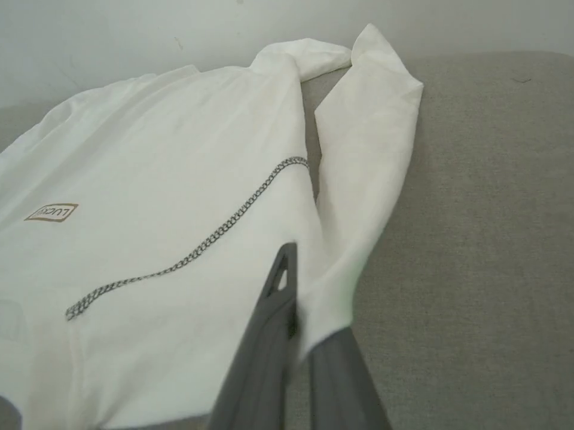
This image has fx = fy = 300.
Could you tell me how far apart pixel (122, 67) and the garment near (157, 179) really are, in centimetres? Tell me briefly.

Between pixel (122, 67) and the garment near (157, 179), the distance is 45.2 centimetres.

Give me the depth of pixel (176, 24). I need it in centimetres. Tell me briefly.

The distance from the camera to pixel (176, 24) is 47.7 centimetres.

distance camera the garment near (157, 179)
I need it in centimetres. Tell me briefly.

The distance between the lens and the garment near (157, 179) is 25.1 centimetres.

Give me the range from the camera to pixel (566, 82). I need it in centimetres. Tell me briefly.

In camera coordinates, pixel (566, 82) has a depth of 24.9 centimetres.

